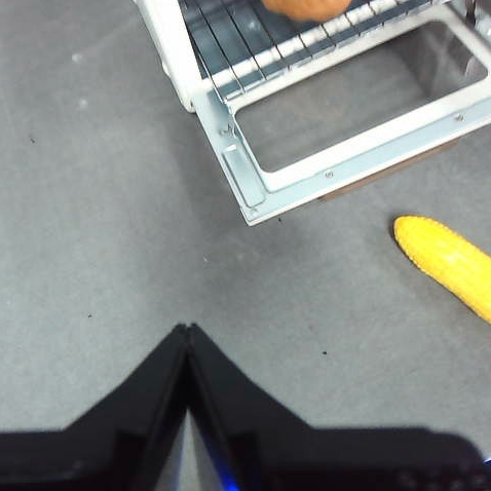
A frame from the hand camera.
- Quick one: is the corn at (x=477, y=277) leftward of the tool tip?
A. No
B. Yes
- A
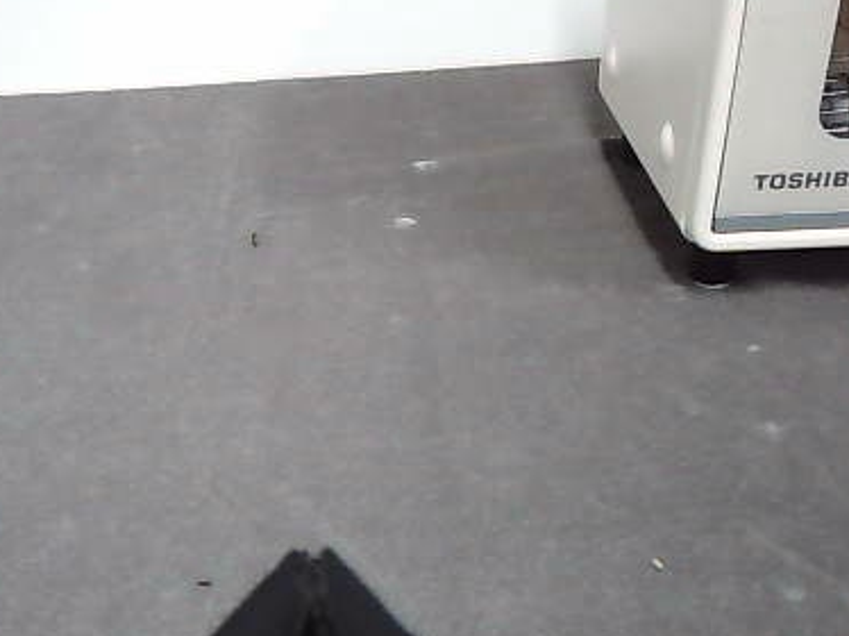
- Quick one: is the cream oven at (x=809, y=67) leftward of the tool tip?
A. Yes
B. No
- B
